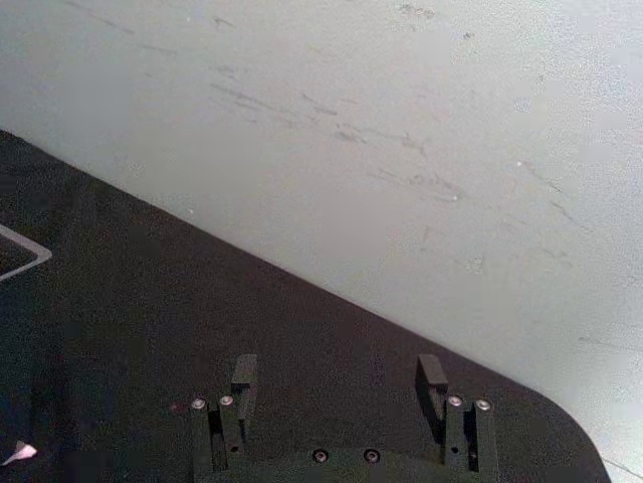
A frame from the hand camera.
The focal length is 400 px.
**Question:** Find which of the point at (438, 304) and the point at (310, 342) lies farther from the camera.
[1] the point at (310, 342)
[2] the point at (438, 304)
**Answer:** [2] the point at (438, 304)

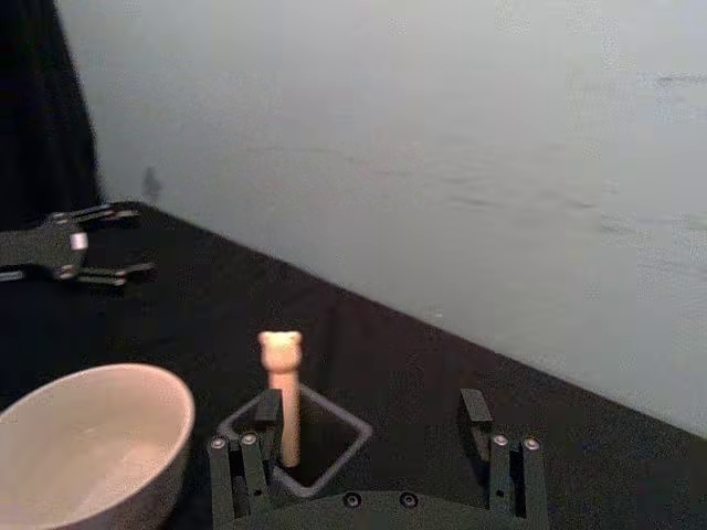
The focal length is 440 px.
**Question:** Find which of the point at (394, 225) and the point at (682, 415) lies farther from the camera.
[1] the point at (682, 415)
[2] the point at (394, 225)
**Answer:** [2] the point at (394, 225)

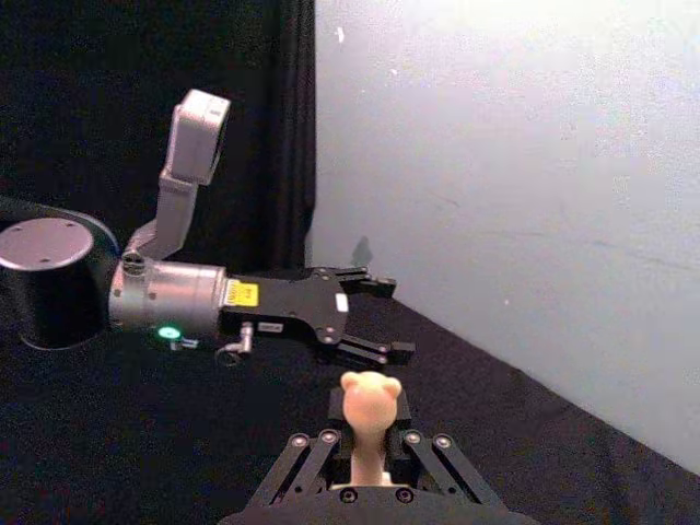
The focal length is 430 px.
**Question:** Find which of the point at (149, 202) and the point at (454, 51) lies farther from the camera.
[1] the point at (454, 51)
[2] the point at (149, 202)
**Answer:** [2] the point at (149, 202)

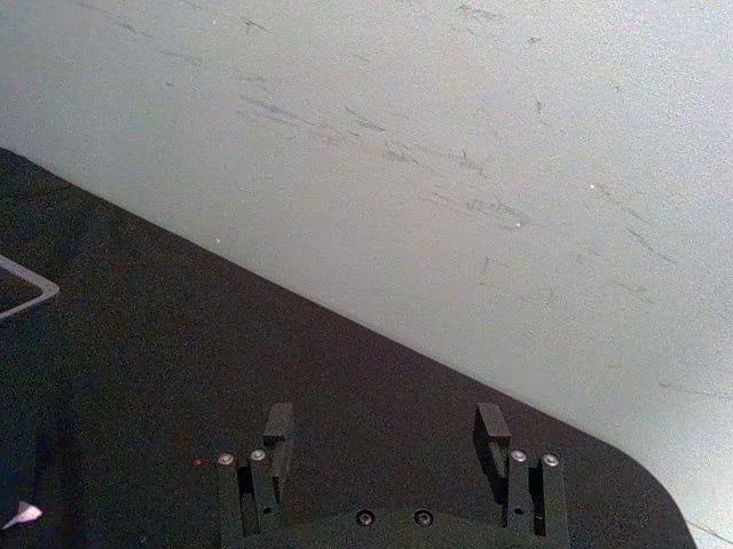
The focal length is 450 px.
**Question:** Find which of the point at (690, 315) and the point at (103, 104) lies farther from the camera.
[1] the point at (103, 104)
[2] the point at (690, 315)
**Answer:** [1] the point at (103, 104)

